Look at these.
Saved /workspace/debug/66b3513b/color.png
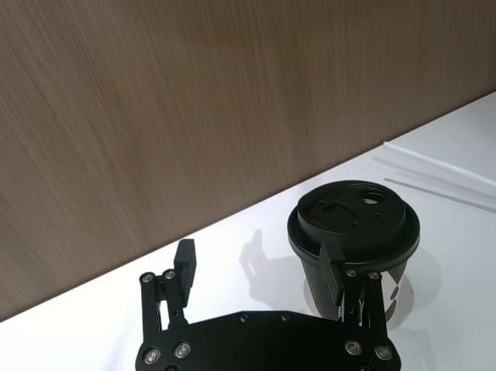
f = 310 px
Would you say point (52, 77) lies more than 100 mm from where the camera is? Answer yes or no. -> Yes
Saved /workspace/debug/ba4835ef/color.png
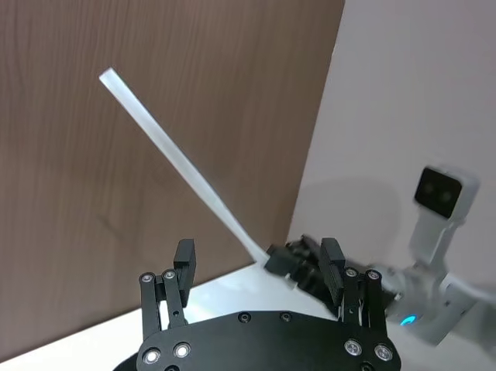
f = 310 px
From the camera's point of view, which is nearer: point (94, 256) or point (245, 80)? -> Point (94, 256)
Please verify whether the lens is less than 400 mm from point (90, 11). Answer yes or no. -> Yes
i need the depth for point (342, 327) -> 115 mm
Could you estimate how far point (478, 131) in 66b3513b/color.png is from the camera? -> 479 mm
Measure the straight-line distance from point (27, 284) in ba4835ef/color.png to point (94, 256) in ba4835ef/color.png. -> 75 mm
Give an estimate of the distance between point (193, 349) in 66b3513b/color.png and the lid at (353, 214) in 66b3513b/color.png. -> 137 mm
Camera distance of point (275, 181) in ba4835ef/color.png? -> 672 mm
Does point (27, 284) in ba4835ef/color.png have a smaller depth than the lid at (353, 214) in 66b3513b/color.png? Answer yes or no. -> No
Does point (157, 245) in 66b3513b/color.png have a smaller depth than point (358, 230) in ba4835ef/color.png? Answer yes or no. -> Yes
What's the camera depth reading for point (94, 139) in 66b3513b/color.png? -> 313 mm
